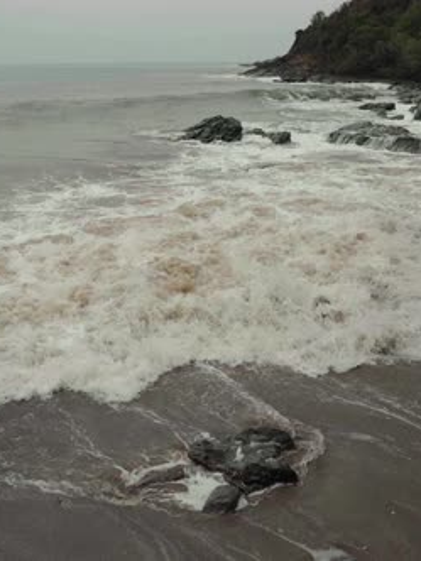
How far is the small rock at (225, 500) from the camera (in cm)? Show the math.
Endpoints: (202, 510), (242, 492)
True size ≈ 41.1 cm
Size in pixels = sqrt((242 - 202)^2 + (510 - 492)^2) = 44 px
Focal length ≈ 580 px
Depth = focal length * true size / size in pixels = 580 * 41.1 / 44 = 541.8 cm
